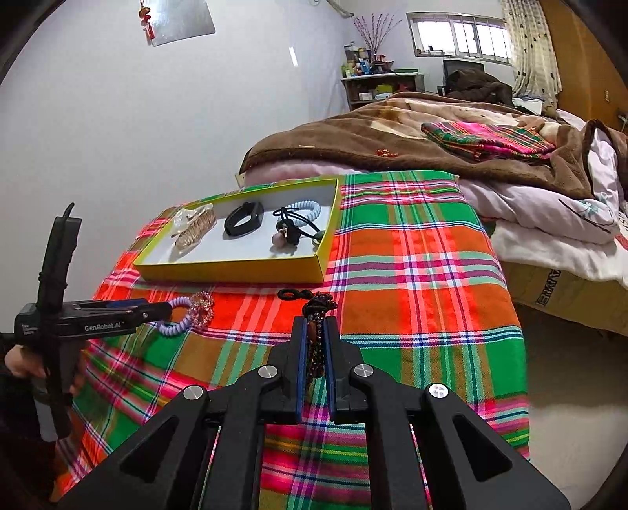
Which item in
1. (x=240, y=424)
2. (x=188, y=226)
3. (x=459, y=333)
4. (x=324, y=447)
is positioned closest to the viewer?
(x=240, y=424)

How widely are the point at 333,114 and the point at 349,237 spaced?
6.638 ft

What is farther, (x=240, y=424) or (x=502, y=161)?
(x=502, y=161)

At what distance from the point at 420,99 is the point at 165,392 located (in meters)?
1.860

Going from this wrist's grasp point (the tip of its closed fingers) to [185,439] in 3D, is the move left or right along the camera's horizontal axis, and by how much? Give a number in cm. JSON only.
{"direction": "left", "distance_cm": 3.4}

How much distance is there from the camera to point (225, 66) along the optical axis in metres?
0.918

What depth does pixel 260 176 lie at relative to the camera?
1.873 ft

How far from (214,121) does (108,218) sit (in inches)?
27.64

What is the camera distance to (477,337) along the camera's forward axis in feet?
0.449

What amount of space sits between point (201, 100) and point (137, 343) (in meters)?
1.188

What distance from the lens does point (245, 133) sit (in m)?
1.199

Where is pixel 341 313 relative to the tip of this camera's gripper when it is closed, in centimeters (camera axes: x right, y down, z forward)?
(2.2, 0.2, 5.4)

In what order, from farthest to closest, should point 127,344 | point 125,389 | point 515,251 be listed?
1. point 515,251
2. point 127,344
3. point 125,389

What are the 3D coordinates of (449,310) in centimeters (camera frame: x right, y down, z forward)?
(10.4, 3.6, 16.0)

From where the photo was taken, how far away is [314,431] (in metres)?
0.123

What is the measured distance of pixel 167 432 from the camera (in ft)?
0.153

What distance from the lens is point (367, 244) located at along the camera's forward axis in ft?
0.773

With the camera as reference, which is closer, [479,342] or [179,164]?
[479,342]

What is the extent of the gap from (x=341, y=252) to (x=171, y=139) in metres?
1.069

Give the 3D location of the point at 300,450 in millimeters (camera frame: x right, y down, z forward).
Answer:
(-7, 115, 115)

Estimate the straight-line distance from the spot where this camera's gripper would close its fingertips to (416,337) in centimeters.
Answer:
7.7

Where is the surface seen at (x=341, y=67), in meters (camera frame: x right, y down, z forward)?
(0.282, -1.878, 1.740)

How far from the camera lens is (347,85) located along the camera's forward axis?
1848 mm

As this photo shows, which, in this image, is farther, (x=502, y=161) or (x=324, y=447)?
(x=502, y=161)

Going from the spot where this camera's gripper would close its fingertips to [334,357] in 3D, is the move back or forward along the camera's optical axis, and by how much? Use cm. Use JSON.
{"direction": "back", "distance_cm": 4.4}

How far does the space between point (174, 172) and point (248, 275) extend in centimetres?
100.4

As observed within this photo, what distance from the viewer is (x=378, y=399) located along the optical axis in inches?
2.43
